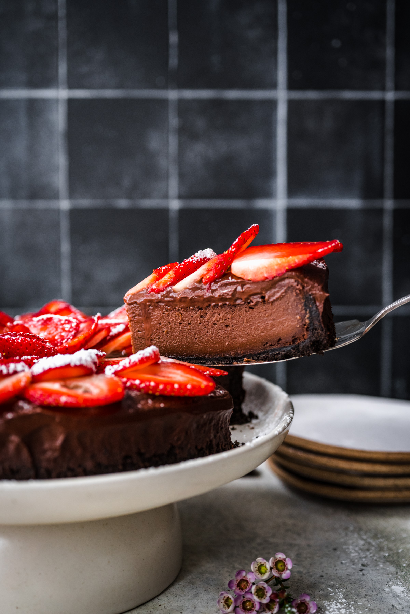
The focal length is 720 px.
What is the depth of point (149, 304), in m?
0.356
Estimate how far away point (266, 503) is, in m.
0.355
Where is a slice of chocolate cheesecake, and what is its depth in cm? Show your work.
Pixel: (236, 317)
Endpoints: (130, 326), (330, 311)
Size in pixels = sqrt((330 - 130)^2 + (326 - 311)^2) = 201 px
True size: about 9.7 cm
Distance = focal length * true size / size in pixels = 720 * 9.7 / 201 = 34.7 cm
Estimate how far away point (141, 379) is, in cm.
27.7
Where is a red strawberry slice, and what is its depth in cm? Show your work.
Pixel: (279, 258)
Endpoints: (232, 269), (341, 244)
Size in pixels = sqrt((341 - 232)^2 + (269 - 244)^2) = 112 px
True size: about 5.1 cm
Distance = focal length * true size / size in pixels = 720 * 5.1 / 112 = 32.8 cm
